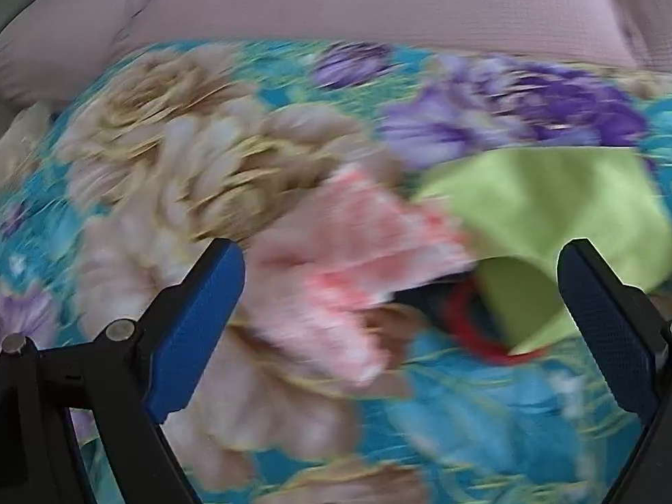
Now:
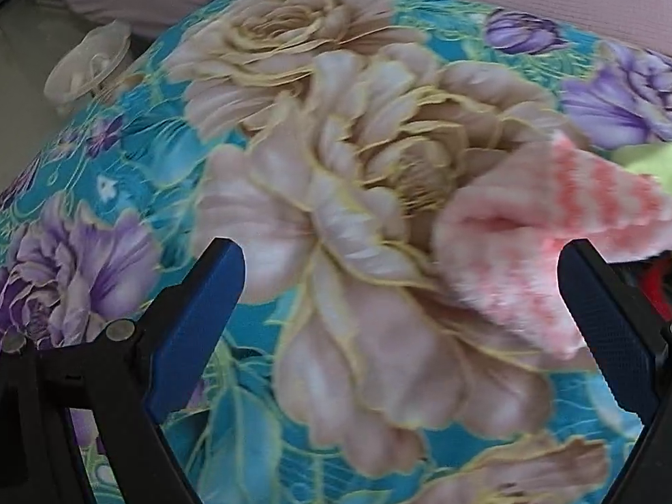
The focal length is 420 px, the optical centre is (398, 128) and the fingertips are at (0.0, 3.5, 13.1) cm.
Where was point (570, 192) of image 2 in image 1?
[327, 229]
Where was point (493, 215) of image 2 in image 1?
[276, 256]
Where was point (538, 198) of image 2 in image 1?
[306, 236]
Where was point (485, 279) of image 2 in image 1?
[270, 315]
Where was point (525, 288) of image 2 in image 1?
[302, 321]
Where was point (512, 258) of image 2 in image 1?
[285, 295]
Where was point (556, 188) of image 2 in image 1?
[315, 226]
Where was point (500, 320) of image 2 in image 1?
[293, 351]
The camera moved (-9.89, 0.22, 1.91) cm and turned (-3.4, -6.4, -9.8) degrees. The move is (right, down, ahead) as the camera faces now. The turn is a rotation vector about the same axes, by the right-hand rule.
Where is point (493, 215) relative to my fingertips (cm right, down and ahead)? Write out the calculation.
Match in image 1: (276, 256)
Lens distortion: small
With the camera's turn undone = (276, 256) rotated by (3.4, 6.4, 9.8) degrees = (310, 209)
Disparity in x = 310 - 493 = -183 px
Pixels from centre = 310 - 398 = -88 px
Depth = (focal length × move right - pixels from centre × move ahead) / disparity = (420 × (-9.89) - (-88) × 1.91) / (-183) = (-4153.8 - (-168.08)) / (-183) = -3985.72 / (-183) = 21.8 cm
Right of the camera ≈ 5.1 cm
Down from the camera ≈ 4.6 cm
From the fingertips = (right, down, depth) - fingertips = (5.1, 4.6, 21.8) - (0.0, 3.5, 13.1) = (5.1, 1.1, 8.7) cm
Would closing now pinch that exact spot? no
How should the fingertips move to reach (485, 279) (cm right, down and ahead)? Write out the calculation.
Match in image 1: (270, 315)
Lens distortion: too large to triangulate
Depth ≈ 18.7 cm
Right of the camera ≈ 4.2 cm
Down from the camera ≈ 7.1 cm
From the fingertips = (right, down, depth) - fingertips = (4.2, 7.1, 18.7) - (0.0, 3.5, 13.1) = (4.2, 3.6, 5.6) cm
Would closing now pinch that exact spot? no
